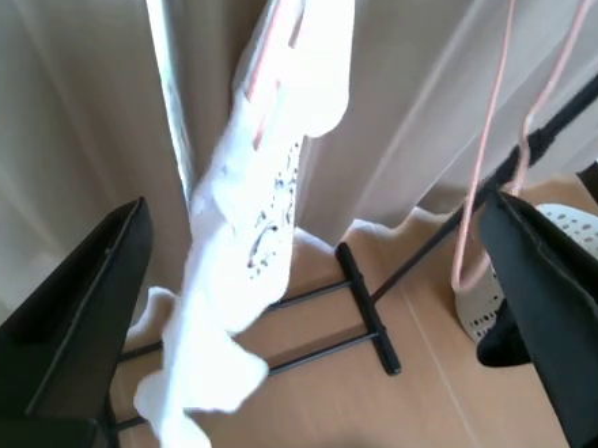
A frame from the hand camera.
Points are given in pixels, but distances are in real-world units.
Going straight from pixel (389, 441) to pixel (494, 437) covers 28.7 cm.
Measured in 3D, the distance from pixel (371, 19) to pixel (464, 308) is 91.9 cm.
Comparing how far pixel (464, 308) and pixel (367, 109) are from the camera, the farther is pixel (464, 308).
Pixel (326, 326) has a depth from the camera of 124.9 cm.
